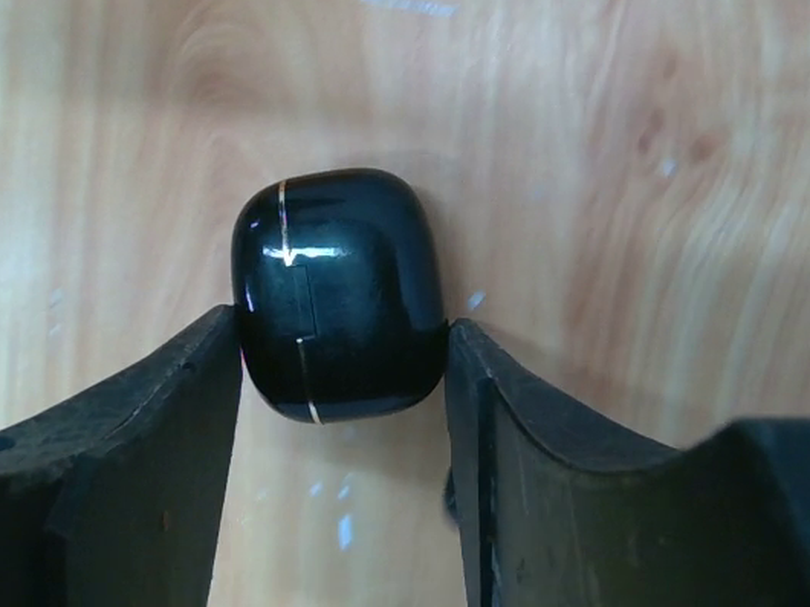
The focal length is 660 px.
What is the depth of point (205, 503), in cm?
10.6
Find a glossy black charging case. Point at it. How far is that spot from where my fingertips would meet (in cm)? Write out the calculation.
Where the fingertips would meet: at (343, 328), depth ≈ 14.9 cm
Glossy black charging case: at (341, 321), depth ≈ 13.3 cm
Forward = object depth − fingertip depth = 13.3 − 14.9 = -1.6 cm
Right of the fingertips ≈ 0.0 cm
Down from the fingertips ≈ -0.3 cm
Straight-line distance = √(forward² + right² + down²) = √((-1.6)² + 0.0² + (-0.3)²) = 1.6 cm
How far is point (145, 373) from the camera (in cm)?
10.6
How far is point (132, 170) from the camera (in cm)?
17.6
